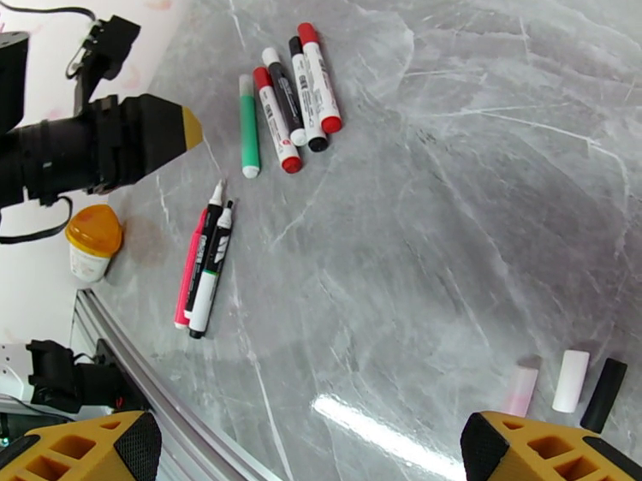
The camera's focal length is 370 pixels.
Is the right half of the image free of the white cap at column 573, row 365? No.
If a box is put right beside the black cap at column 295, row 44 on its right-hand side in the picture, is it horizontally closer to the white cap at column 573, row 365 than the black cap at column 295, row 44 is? Yes.
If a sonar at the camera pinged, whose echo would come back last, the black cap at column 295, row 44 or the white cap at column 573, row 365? The black cap.
